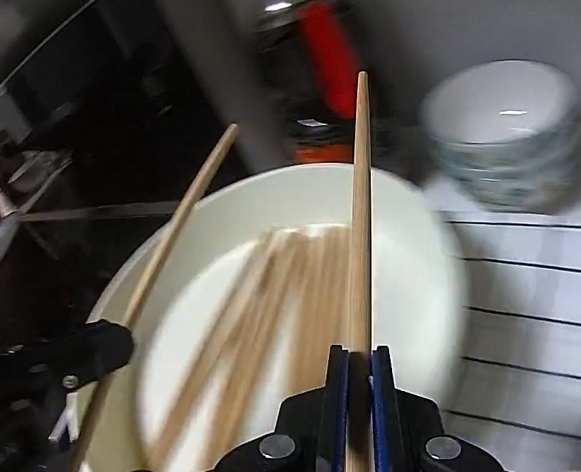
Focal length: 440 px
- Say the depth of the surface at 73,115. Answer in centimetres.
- 56.1 cm.
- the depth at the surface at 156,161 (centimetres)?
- 54.4 cm.
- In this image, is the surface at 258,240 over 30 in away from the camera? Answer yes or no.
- No.
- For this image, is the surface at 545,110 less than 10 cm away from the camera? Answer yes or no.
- No.
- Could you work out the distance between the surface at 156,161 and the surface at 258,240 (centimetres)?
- 22.3 cm.
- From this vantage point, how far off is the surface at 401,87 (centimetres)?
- 40.7 cm.
